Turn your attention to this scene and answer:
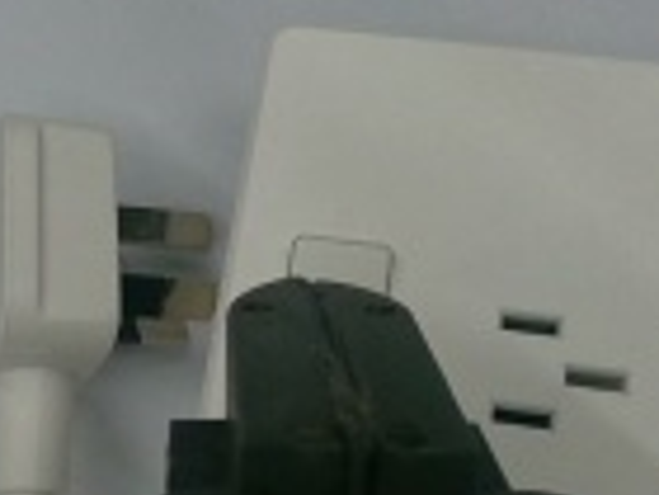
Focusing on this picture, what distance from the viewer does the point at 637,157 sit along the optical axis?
0.147m

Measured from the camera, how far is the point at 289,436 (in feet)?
0.251

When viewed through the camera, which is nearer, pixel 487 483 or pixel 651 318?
pixel 487 483

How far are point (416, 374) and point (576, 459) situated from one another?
5.5 cm

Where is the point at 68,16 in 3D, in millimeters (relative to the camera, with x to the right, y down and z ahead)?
(-48, -42, 185)

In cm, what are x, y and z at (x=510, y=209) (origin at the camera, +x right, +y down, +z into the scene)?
(2.4, -0.5, 14.5)

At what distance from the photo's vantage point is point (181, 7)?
0.608 ft

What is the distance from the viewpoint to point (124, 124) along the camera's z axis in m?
0.177

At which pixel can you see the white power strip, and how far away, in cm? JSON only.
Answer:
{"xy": [637, 214], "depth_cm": 14.4}

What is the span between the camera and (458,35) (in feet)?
0.599

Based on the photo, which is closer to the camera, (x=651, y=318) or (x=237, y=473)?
(x=237, y=473)

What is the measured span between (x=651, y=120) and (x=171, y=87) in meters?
0.079

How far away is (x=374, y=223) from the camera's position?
14.4 centimetres

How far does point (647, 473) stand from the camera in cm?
13.2

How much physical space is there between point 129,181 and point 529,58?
68mm

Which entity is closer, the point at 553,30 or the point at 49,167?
the point at 49,167

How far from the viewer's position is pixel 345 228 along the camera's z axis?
14.4 centimetres
